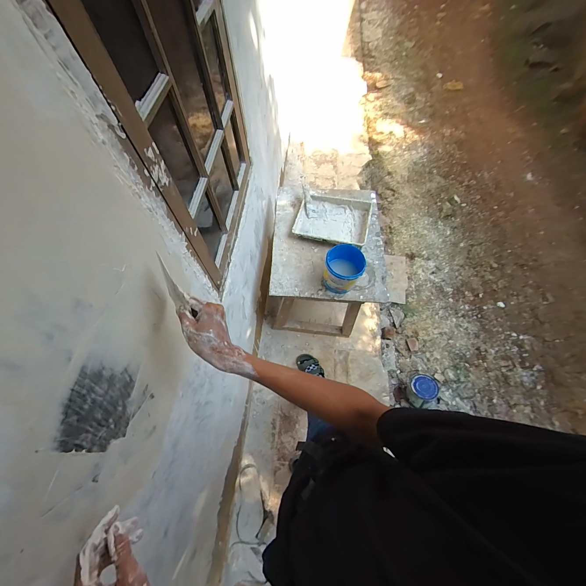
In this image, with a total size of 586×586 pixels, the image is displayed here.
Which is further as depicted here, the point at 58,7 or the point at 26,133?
the point at 58,7

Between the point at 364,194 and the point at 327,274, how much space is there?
2.129 ft

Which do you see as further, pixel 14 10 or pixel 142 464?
pixel 142 464

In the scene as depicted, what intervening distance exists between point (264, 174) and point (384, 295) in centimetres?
88.4

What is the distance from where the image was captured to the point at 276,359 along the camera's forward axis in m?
1.57

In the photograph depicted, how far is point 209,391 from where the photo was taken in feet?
2.70

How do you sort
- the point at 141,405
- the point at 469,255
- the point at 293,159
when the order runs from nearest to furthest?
the point at 141,405 → the point at 469,255 → the point at 293,159

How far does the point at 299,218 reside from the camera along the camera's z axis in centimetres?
134.3

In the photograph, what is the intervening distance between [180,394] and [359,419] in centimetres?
44.5

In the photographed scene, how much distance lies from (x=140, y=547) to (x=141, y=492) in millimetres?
123

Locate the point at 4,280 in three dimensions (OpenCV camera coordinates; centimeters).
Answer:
(-27.4, -1.2, 25.0)

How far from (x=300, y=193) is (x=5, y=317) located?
1.39 m

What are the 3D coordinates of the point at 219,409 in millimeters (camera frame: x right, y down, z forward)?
(-263, 413, 938)

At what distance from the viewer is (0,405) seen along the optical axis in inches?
9.92

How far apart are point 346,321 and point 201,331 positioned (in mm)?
1212

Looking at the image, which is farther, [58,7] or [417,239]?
[417,239]

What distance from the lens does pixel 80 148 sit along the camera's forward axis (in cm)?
31.7

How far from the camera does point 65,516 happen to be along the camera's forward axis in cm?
33.3

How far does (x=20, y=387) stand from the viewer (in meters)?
0.27

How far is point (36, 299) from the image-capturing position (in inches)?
11.03

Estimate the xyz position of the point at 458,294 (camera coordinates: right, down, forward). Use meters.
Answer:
(1.248, 0.012, 1.990)

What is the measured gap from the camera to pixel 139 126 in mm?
428

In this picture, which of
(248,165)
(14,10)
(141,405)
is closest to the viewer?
(14,10)
